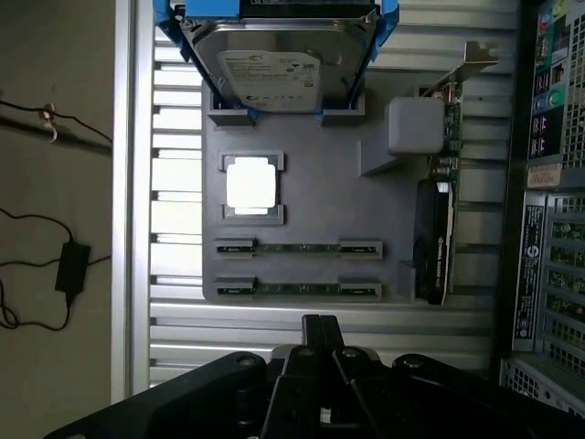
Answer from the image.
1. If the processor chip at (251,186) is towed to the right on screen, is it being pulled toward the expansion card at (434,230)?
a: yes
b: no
a
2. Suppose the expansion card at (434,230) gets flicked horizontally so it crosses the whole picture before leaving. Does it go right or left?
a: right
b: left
b
